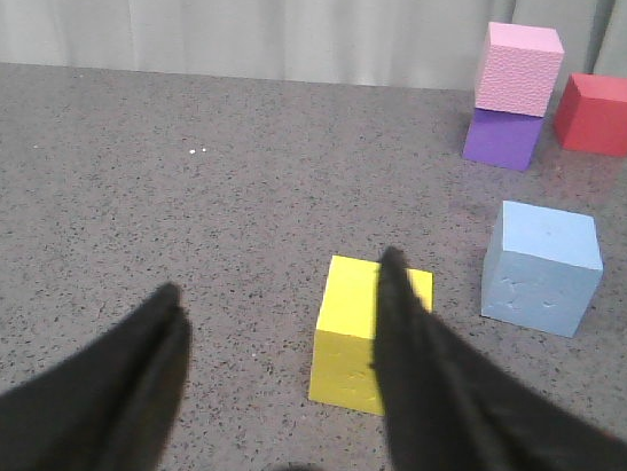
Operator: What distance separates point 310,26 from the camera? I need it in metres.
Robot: 0.648 metres
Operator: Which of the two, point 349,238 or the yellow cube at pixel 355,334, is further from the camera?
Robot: Point 349,238
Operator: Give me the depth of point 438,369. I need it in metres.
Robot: 0.089 metres
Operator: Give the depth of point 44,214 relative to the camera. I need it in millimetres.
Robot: 452 millimetres
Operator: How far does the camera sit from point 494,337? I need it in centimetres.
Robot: 38.4 centimetres
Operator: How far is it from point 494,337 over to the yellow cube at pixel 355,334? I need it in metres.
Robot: 0.133 metres
